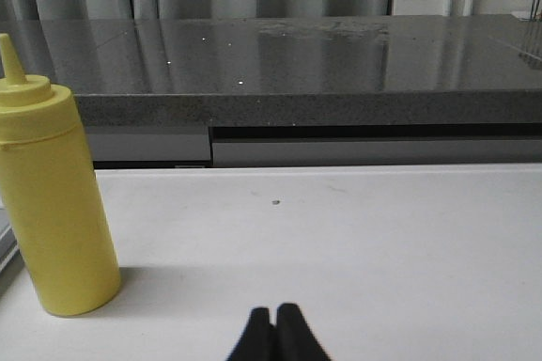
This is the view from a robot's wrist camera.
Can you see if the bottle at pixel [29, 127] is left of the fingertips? Yes
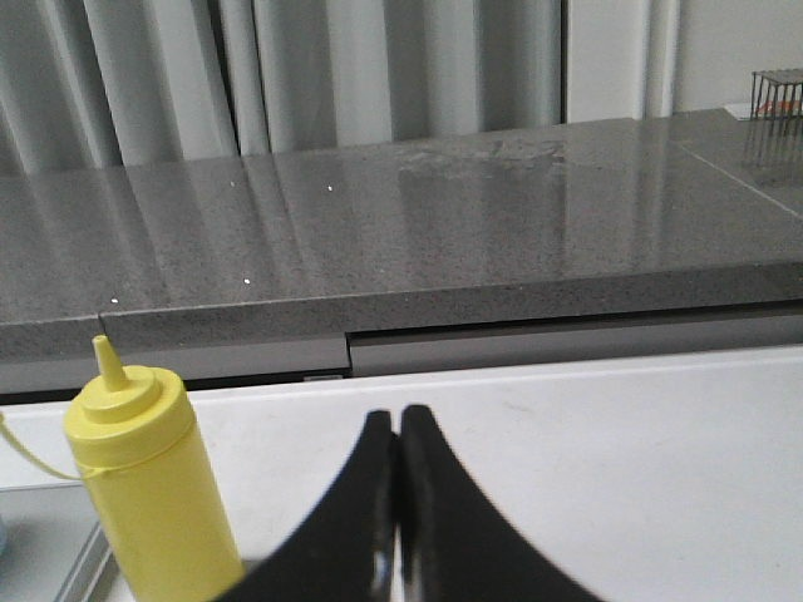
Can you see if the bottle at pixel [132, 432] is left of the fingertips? Yes
